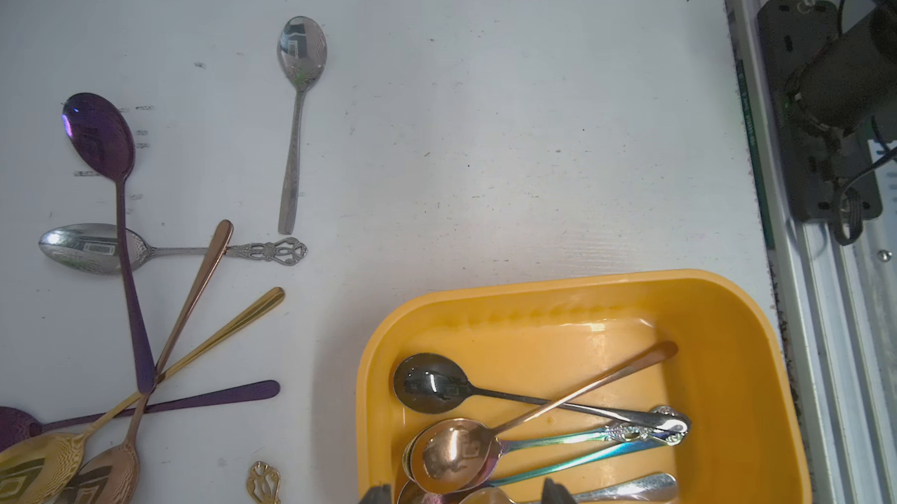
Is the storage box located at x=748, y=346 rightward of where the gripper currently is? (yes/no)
yes

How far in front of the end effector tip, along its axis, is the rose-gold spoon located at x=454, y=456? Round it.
8 cm

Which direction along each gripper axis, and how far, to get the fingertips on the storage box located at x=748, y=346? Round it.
right by 19 cm, down by 3 cm, forward by 11 cm

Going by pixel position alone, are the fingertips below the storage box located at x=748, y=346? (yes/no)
yes

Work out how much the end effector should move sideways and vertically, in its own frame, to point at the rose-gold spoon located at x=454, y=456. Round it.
right by 1 cm, down by 9 cm

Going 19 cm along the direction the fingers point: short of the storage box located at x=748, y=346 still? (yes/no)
no

